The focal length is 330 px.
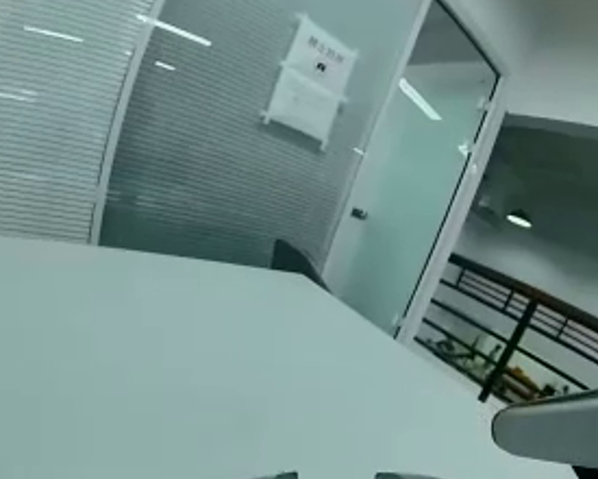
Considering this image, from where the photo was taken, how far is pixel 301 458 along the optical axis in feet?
0.928

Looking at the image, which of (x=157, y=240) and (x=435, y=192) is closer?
(x=157, y=240)

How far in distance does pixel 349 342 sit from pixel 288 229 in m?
1.049

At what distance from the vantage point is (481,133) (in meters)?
2.203

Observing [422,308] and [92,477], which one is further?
[422,308]

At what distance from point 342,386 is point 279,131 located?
4.038 ft

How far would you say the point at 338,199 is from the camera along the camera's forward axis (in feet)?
5.657

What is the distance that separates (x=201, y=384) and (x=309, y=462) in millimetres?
162

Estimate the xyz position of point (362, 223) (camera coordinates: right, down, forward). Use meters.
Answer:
(0.543, -0.151, 2.864)

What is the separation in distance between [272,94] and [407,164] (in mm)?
1495

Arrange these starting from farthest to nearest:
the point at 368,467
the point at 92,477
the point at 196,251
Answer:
the point at 196,251, the point at 368,467, the point at 92,477

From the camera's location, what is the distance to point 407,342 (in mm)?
2459

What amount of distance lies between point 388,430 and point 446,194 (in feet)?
7.355

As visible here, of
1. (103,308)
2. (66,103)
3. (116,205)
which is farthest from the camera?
(116,205)

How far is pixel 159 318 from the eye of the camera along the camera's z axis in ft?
1.626

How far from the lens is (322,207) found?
1690 millimetres

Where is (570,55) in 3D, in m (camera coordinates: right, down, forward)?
(1.888, -1.477, 1.892)

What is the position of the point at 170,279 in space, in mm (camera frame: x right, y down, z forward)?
(-268, 76, 671)

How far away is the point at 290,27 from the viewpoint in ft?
4.394

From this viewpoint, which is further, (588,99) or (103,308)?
(588,99)

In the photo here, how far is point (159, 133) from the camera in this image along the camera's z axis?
4.009 ft

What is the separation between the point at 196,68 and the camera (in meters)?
1.221

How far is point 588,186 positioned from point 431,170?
12.230 ft
